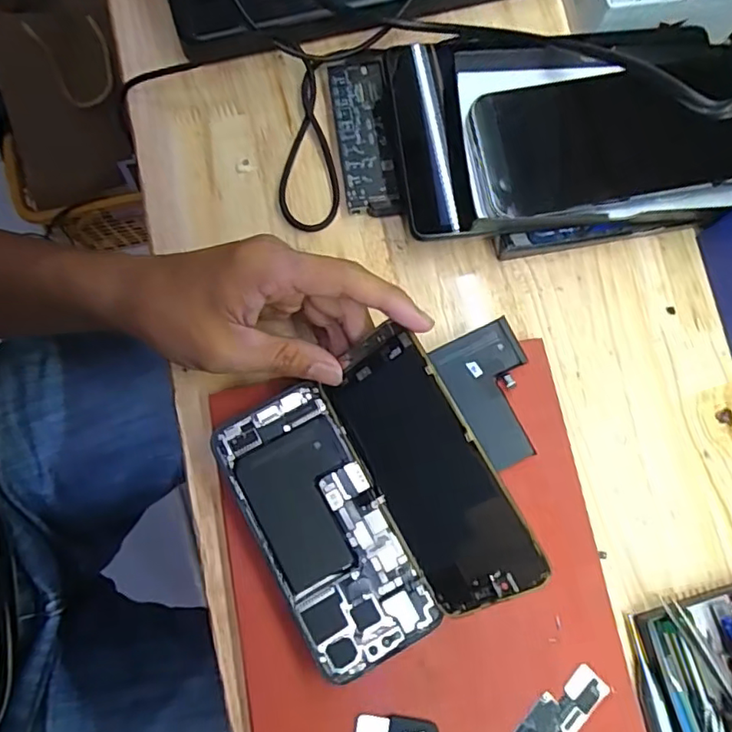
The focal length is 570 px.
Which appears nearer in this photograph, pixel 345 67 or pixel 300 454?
pixel 300 454

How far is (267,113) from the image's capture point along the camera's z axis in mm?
371

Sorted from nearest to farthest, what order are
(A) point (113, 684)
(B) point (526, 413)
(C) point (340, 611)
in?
1. (C) point (340, 611)
2. (B) point (526, 413)
3. (A) point (113, 684)

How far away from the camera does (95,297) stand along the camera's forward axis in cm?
29.3

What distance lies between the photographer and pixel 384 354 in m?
0.290

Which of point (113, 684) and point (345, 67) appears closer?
point (345, 67)

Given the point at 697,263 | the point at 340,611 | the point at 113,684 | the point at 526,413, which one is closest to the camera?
the point at 340,611

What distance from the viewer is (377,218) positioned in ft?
1.175

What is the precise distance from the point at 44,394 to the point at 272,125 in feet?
0.870

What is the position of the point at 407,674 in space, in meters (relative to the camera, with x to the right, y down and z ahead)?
(0.021, 0.158, 0.294)

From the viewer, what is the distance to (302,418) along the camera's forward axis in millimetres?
317

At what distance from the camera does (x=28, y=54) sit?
30.52 inches

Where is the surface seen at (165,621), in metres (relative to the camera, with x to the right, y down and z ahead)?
(-0.171, 0.217, 0.488)

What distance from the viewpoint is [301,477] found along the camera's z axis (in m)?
0.307

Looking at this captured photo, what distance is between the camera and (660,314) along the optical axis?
35.0 centimetres

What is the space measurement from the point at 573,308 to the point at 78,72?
2.415 feet

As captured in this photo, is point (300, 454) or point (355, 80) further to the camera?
point (355, 80)

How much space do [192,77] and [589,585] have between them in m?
0.387

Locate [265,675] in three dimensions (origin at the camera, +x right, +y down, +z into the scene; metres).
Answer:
(-0.052, 0.159, 0.295)

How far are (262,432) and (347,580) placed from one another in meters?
0.090

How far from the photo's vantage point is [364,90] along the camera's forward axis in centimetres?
36.7

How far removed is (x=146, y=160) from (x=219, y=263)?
0.463 ft

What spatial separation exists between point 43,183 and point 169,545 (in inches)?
27.49
